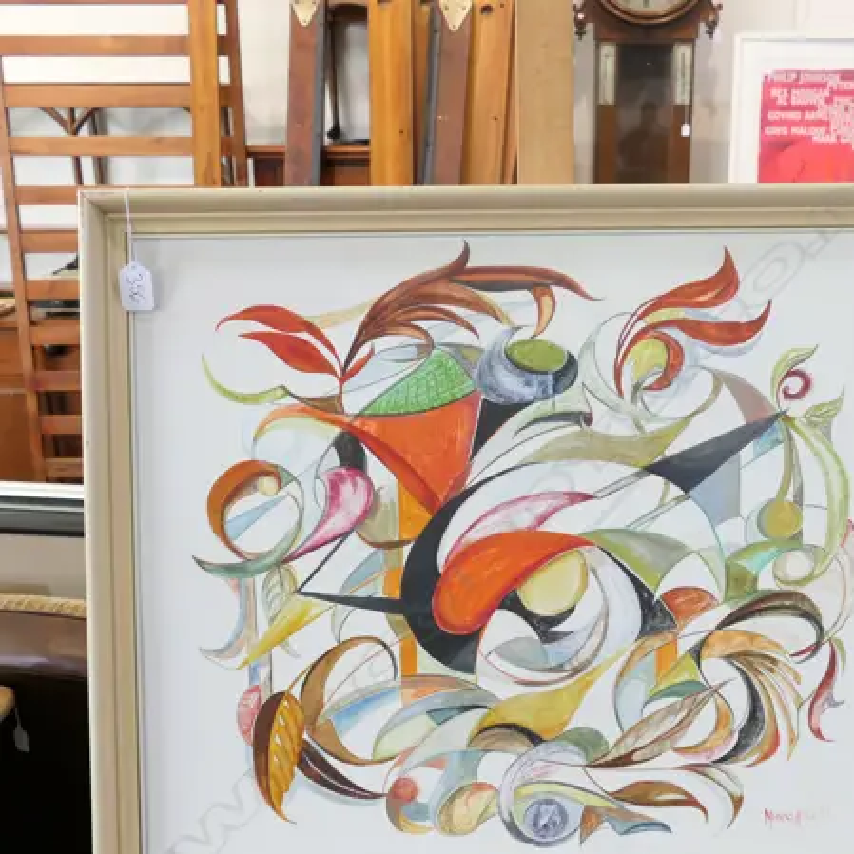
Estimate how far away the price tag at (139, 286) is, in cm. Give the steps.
Opposite edges: (134, 259), (138, 313)
Real size ≈ 4.1 cm
Apparent size = √((138 − 134)² + (313 − 259)²) = 54 px
Focal length ≈ 1290 px
Depth = focal length × real size ÷ apparent size = 1290 × 4.1 ÷ 54 = 97.9 cm
